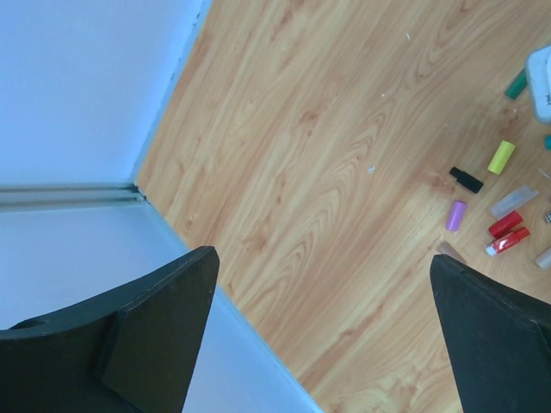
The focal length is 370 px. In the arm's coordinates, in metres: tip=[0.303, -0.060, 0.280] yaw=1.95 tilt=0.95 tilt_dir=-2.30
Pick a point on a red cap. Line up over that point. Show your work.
Red cap: pixel (505, 223)
Spot straight below the gripper: (463, 219)
Gap right in the picture ≈ 0.040 m
Gap up in the picture ≈ -0.001 m
Picture right, in the arm's axes = (cos(yaw), sin(yaw)) = (cos(1.95), sin(1.95)) = (-0.370, 0.929)
Picture up, in the arm's axes = (-sin(yaw), cos(yaw)) = (-0.929, -0.370)
Move = gap right * picture right + gap up * picture up = 0.040 * (-0.370, 0.929) + (-0.001) * (-0.929, -0.370) = (-0.014, 0.038) m
Goal = tip + move = (0.303, -0.060) + (-0.014, 0.038) = (0.289, -0.022) m
Length of the move = sqrt((-0.014)^2 + 0.038^2) = 0.040 m
Lined up to begin with (within 0.02 m)? 0.040 >= 0.02, so no
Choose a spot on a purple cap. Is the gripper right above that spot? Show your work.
Purple cap: pixel (456, 215)
Spot straight below the gripper: (463, 219)
Gap right in the picture ≈ -0.005 m
Gap up in the picture ≈ 0.004 m
Picture right, in the arm's axes = (cos(yaw), sin(yaw)) = (cos(1.95), sin(1.95)) = (-0.370, 0.929)
Picture up, in the arm's axes = (-sin(yaw), cos(yaw)) = (-0.929, -0.370)
Move = gap right * picture right + gap up * picture up = -0.005 * (-0.370, 0.929) + 0.004 * (-0.929, -0.370) = (-0.002, -0.006) m
Goal = tip + move = (0.303, -0.060) + (-0.002, -0.006) = (0.301, -0.066) m
Length of the move = sqrt((-0.002)^2 + (-0.006)^2) = 0.006 m
Lined up (within 0.02 m)? 0.006 < 0.02, so yes
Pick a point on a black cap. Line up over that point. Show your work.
Black cap: pixel (466, 179)
Spot straight below the gripper: (463, 219)
Gap right in the picture ≈ 0.004 m
Gap up in the picture ≈ 0.040 m
Picture right, in the arm's axes = (cos(yaw), sin(yaw)) = (cos(1.95), sin(1.95)) = (-0.370, 0.929)
Picture up, in the arm's axes = (-sin(yaw), cos(yaw)) = (-0.929, -0.370)
Move = gap right * picture right + gap up * picture up = 0.004 * (-0.370, 0.929) + 0.040 * (-0.929, -0.370) = (-0.039, -0.011) m
Goal = tip + move = (0.303, -0.060) + (-0.039, -0.011) = (0.264, -0.071) m
Length of the move = sqrt((-0.039)^2 + (-0.011)^2) = 0.041 m
Lined up to begin with (within 0.02 m)? 0.041 >= 0.02, so no
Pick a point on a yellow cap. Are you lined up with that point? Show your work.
Yellow cap: pixel (501, 157)
Spot straight below the gripper: (463, 219)
Gap right in the picture ≈ 0.034 m
Gap up in the picture ≈ 0.061 m
Picture right, in the arm's axes = (cos(yaw), sin(yaw)) = (cos(1.95), sin(1.95)) = (-0.370, 0.929)
Picture up, in the arm's axes = (-sin(yaw), cos(yaw)) = (-0.929, -0.370)
Move = gap right * picture right + gap up * picture up = 0.034 * (-0.370, 0.929) + 0.061 * (-0.929, -0.370) = (-0.069, 0.009) m
Goal = tip + move = (0.303, -0.060) + (-0.069, 0.009) = (0.234, -0.051) m
Length of the move = sqrt((-0.069)^2 + 0.009^2) = 0.070 m
Lined up (within 0.02 m)? 0.070 >= 0.02, so no
